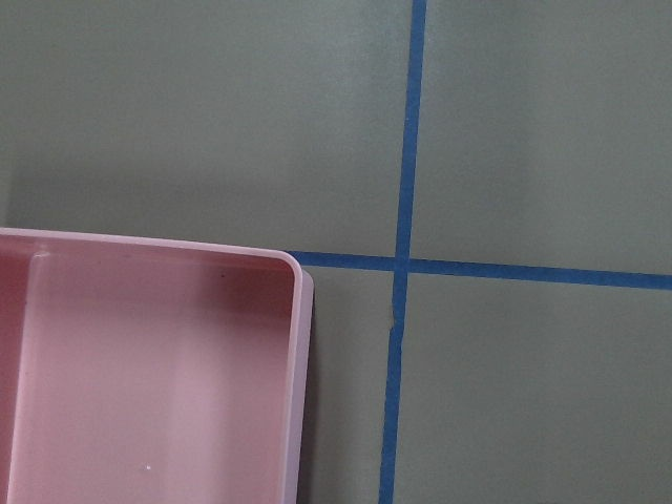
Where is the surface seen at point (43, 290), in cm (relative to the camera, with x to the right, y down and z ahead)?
(-22.9, 3.1, 37.8)

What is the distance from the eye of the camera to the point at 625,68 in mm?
346

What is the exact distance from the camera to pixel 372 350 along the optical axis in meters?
0.353

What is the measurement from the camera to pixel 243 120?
0.371 metres

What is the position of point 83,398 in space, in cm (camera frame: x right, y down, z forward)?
(-19.4, 11.3, 37.0)

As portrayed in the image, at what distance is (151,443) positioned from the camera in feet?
1.191

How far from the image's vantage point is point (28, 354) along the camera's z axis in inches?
14.80

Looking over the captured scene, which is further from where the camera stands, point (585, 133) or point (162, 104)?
point (162, 104)

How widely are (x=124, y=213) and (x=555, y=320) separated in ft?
1.084

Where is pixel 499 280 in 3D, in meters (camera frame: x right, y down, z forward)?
(0.116, 0.022, 0.347)

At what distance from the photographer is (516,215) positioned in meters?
0.348

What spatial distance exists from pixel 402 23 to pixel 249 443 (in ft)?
1.088

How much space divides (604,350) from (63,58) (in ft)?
1.531

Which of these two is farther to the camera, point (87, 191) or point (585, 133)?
point (87, 191)

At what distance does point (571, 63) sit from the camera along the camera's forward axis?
1.147ft

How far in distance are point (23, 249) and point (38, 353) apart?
81 mm

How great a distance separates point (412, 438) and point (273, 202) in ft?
0.656

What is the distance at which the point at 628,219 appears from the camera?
341mm

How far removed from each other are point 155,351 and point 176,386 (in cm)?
3.1

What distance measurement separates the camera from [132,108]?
381mm
